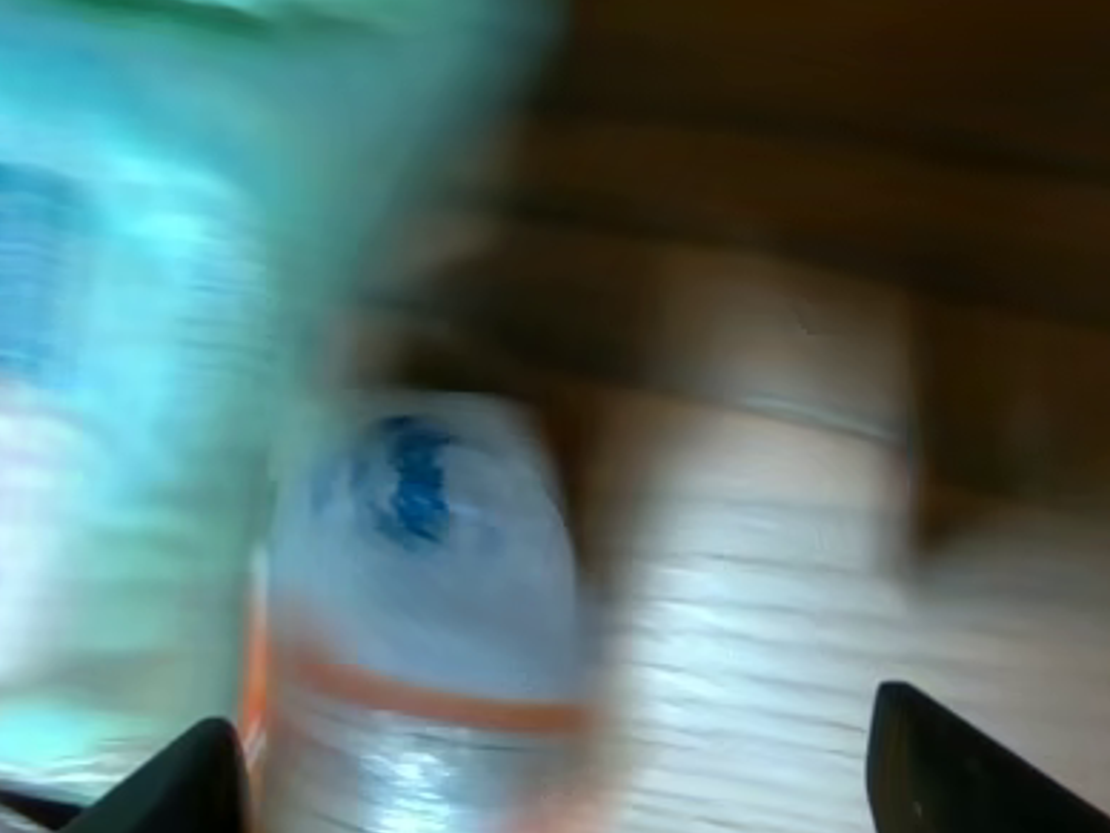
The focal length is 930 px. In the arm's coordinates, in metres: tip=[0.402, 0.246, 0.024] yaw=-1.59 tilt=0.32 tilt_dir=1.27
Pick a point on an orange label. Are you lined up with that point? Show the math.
Orange label: pixel (439, 702)
Spot straight below the gripper: (557, 728)
Offset right in the picture ≈ -0.011 m
Offset up in the picture ≈ 0.006 m
Picture right, in the arm's axes = (cos(yaw), sin(yaw)) = (cos(-1.59), sin(-1.59)) = (-0.019, -1.000)
Picture up, in the arm's axes = (-sin(yaw), cos(yaw)) = (1.000, -0.019)
Move = offset right · picture right + offset up · picture up = -0.011 · (-0.019, -1.000) + 0.006 · (1.000, -0.019) = (0.006, 0.011) m
Target = tip + move = (0.402, 0.246) + (0.006, 0.011) = (0.408, 0.257) m
Distance to move = √(0.006² + 0.011²) = 0.013 m
Lined up (within 0.02 m)? 0.013 < 0.02, so yes
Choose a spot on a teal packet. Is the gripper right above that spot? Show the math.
Teal packet: pixel (1, 304)
Spot straight below the gripper: (557, 728)
Offset right in the picture ≈ -0.069 m
Offset up in the picture ≈ 0.044 m
Picture right, in the arm's axes = (cos(yaw), sin(yaw)) = (cos(-1.59), sin(-1.59)) = (-0.019, -1.000)
Picture up, in the arm's axes = (-sin(yaw), cos(yaw)) = (1.000, -0.019)
Move = offset right · picture right + offset up · picture up = -0.069 · (-0.019, -1.000) + 0.044 · (1.000, -0.019) = (0.045, 0.068) m
Target = tip + move = (0.402, 0.246) + (0.045, 0.068) = (0.447, 0.314) m
Distance to move = √(0.045² + 0.068²) = 0.082 m
Lined up (within 0.02 m)? 0.082 ≥ 0.02, so no
